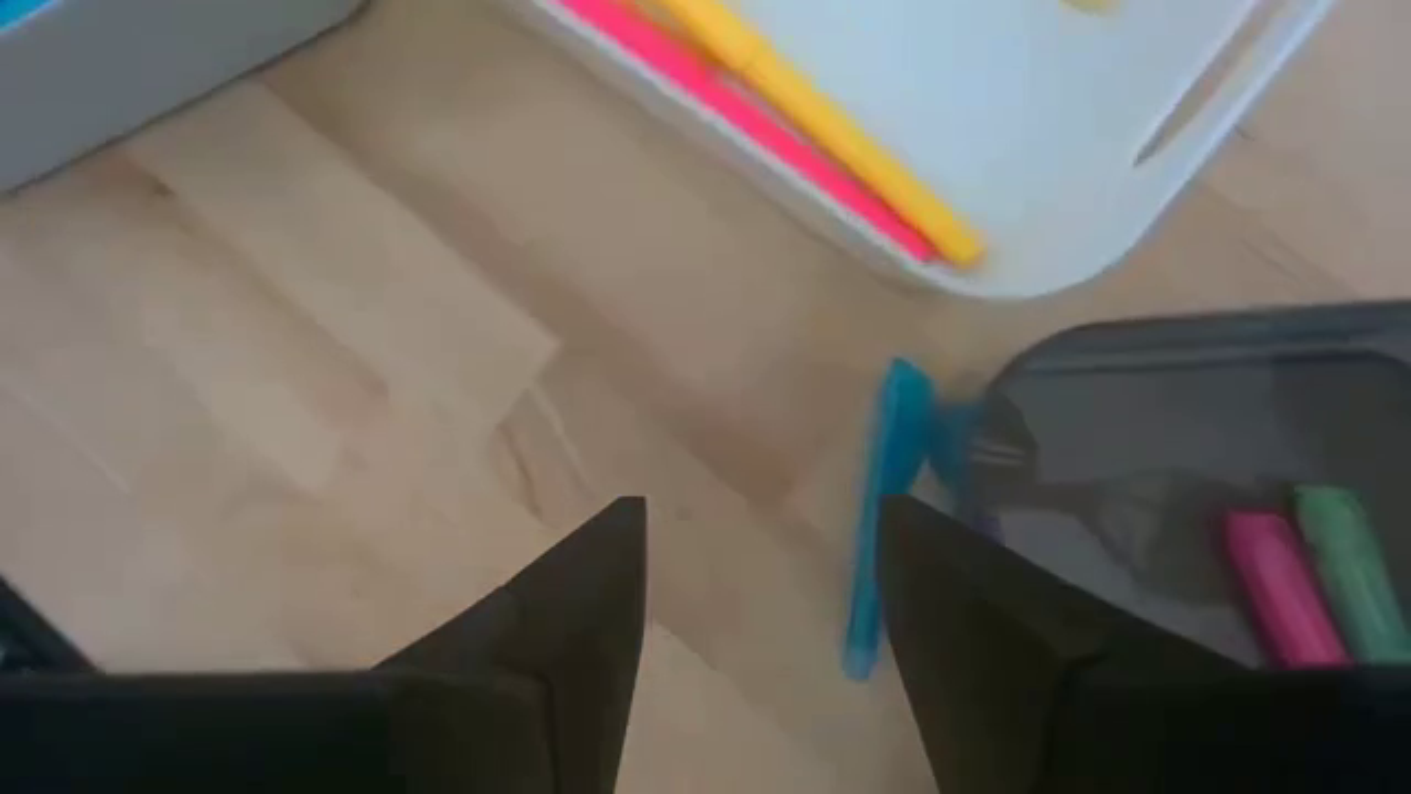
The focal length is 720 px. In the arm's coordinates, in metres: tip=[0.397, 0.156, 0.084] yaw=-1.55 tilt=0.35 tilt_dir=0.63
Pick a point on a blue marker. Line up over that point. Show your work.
Blue marker: at (896, 435)
Going straight down, the gripper lands at: (804, 445)
Offset right in the picture ≈ 0.025 m
Offset up in the picture ≈ 0.003 m
Picture right, in the arm's axes = (cos(yaw), sin(yaw)) = (cos(-1.55), sin(-1.55)) = (0.021, -1.000)
Picture up, in the arm's axes = (-sin(yaw), cos(yaw)) = (1.000, 0.021)
Move = offset right × picture right + offset up × picture up = 0.025 × (0.021, -1.000) + 0.003 × (1.000, 0.021) = (0.004, -0.025) m
Goal = tip + move = (0.397, 0.156) + (0.004, -0.025) = (0.401, 0.131) m
Distance to move = √(0.004² + (-0.025)²) = 0.025 m
Lined up before moving (within 0.02 m)? 0.025 ≥ 0.02, so no
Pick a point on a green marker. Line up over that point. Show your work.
Green marker: at (1350, 570)
Going straight down, the gripper lands at: (804, 445)
Offset right in the picture ≈ 0.131 m
Offset up in the picture ≈ -0.025 m
Picture right, in the arm's axes = (cos(yaw), sin(yaw)) = (cos(-1.55), sin(-1.55)) = (0.021, -1.000)
Picture up, in the arm's axes = (-sin(yaw), cos(yaw)) = (1.000, 0.021)
Move = offset right × picture right + offset up × picture up = 0.131 × (0.021, -1.000) + (-0.025) × (1.000, 0.021) = (-0.022, -0.132) m
Goal = tip + move = (0.397, 0.156) + (-0.022, -0.132) = (0.375, 0.024) m
Distance to move = √((-0.022)² + (-0.132)²) = 0.134 m
Lined up before moving (within 0.02 m)? 0.134 ≥ 0.02, so no
